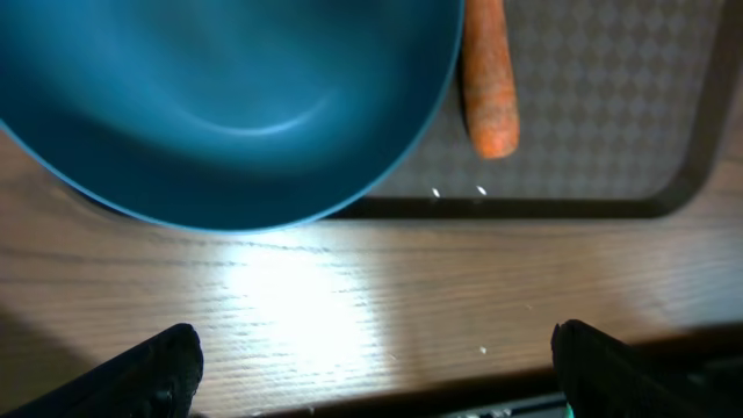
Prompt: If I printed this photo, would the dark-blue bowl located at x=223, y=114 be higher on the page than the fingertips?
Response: yes

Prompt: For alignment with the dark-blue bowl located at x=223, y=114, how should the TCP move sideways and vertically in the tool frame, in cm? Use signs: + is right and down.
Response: [-8.1, -2.9]

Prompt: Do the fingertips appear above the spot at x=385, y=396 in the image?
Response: yes

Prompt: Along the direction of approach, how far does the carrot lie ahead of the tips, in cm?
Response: 13.6

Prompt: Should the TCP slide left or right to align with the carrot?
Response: right

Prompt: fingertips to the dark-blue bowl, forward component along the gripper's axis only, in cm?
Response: 13.3

